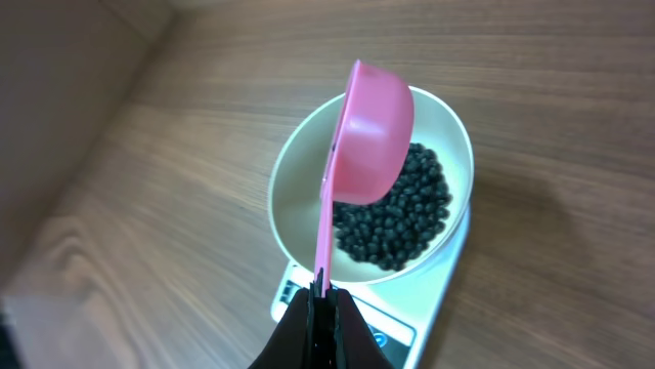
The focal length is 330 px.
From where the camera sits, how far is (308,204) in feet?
1.050

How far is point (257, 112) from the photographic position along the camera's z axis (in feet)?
1.688

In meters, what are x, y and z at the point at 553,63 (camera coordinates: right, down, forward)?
(0.222, -0.117, 0.318)

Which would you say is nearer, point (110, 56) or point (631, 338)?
point (631, 338)

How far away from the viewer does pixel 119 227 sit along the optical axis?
582 mm

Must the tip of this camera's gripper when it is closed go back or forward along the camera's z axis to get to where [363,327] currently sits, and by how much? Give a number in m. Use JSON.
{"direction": "back", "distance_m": 0.025}

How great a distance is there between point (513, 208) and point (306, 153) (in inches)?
7.52

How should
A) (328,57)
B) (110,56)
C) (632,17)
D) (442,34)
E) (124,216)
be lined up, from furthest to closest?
(110,56) > (124,216) > (328,57) > (442,34) > (632,17)

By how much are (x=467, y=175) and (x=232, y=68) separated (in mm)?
499

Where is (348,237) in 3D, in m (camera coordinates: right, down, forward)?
(0.022, 0.048, 0.299)

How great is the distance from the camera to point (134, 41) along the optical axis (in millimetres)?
783

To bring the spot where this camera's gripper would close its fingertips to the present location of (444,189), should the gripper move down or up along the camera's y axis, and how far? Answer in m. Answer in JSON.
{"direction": "up", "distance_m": 0.031}

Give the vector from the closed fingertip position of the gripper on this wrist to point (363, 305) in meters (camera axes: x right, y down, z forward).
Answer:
(0.036, 0.074, 0.202)

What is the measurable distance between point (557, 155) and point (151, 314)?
0.518 metres

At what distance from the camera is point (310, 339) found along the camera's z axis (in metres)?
0.070

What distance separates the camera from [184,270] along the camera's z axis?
45.9 cm

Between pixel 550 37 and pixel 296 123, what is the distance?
303 mm

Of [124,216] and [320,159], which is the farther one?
[124,216]

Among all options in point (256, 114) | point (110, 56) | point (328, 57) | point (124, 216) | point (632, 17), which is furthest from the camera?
point (110, 56)

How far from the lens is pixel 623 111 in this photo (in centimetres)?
27.3

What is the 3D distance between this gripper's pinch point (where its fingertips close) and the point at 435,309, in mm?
207

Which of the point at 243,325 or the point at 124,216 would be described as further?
the point at 124,216

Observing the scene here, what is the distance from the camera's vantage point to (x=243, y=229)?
0.434 m

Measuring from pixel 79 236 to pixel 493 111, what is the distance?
2.428 ft

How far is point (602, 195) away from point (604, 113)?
75 mm

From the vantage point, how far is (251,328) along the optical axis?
0.370 metres

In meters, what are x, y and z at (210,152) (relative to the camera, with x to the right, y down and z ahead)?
(-0.183, -0.051, 0.533)
